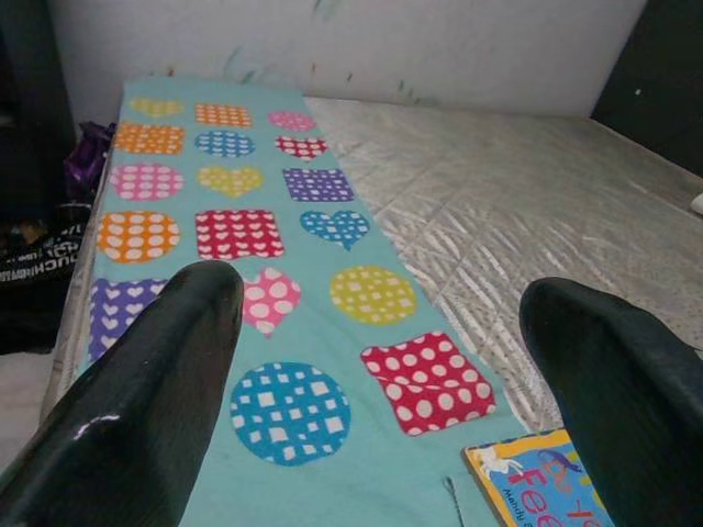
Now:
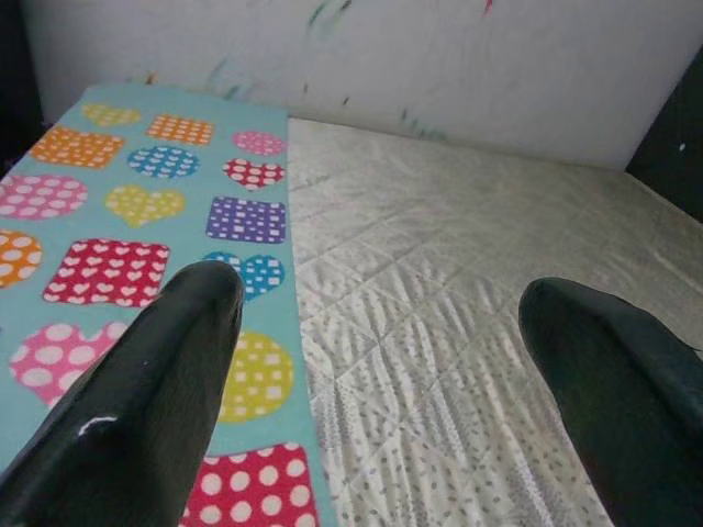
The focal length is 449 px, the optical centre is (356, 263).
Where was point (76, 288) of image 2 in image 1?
[219, 248]
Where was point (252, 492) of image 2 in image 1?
[421, 365]
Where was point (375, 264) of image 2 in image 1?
[430, 209]
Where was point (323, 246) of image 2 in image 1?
[385, 199]
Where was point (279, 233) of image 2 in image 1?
[347, 192]
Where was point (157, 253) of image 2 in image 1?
[264, 216]
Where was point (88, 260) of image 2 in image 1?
[216, 227]
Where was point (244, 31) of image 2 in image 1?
[257, 19]
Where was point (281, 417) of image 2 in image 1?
[418, 318]
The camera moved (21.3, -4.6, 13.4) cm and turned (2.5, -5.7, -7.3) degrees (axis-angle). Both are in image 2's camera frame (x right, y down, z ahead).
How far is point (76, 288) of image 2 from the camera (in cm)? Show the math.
Match in image 1: (219, 248)
Lens distortion: small
Without the rotation = (219, 248) rotated by (-2.5, 5.7, 7.3) degrees = (268, 254)
Parallax in x = 268 - 76 = 192 px
Pixels from centre = 268 - 356 = -88 px
Depth = (focal length * move right - pixels from centre * move ahead) / parallax = (449 * 21.3 - (-88) * 13.4) / 192 = (9563.7 - (-1179.2)) / 192 = 10742.9 / 192 = 56.0 cm
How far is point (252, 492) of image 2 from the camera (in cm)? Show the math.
Match in image 1: (421, 365)
Lens distortion: small
Without the rotation = (421, 365) rotated by (-2.5, 5.7, 7.3) degrees = (453, 398)
Parallax in x = 453 - 252 = 201 px
Pixels from centre = 453 - 356 = 97 px
Depth = (focal length * move right - pixels from centre * move ahead) / parallax = (449 * 21.3 - 97 * 13.4) / 201 = (9563.7 - 1299.8) / 201 = 8263.9 / 201 = 41.1 cm
